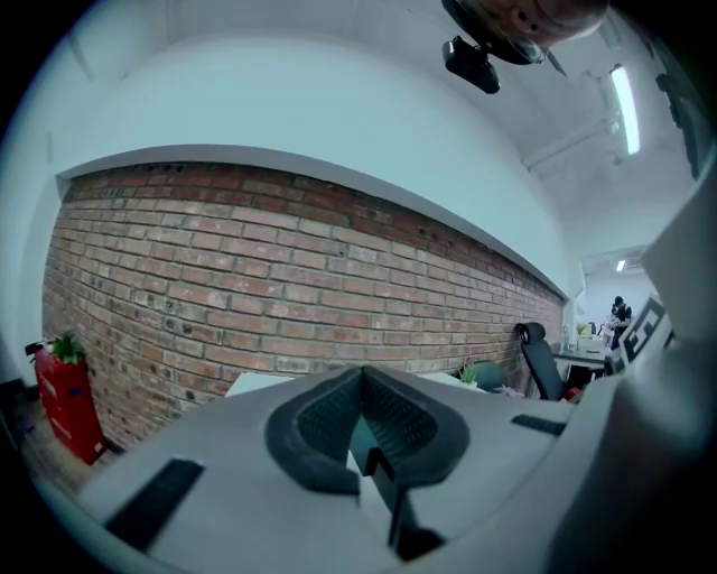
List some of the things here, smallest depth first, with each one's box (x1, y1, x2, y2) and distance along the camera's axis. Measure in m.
- white desk: [225, 372, 486, 397], 0.375 m
- green potted plant: [459, 364, 477, 386], 0.464 m
- green chair: [474, 361, 508, 392], 0.682 m

